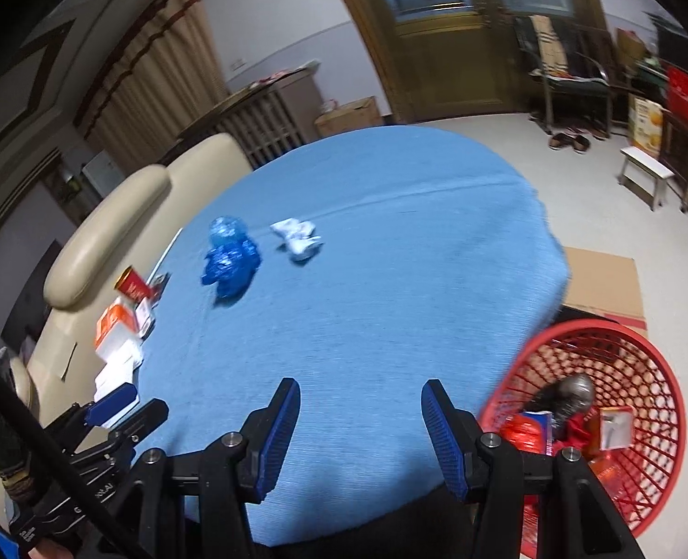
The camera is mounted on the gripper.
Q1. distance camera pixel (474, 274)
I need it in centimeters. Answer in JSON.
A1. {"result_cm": 24.4}

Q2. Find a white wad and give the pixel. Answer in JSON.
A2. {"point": [297, 238]}

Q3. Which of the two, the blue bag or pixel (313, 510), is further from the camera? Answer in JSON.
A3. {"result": "blue bag"}

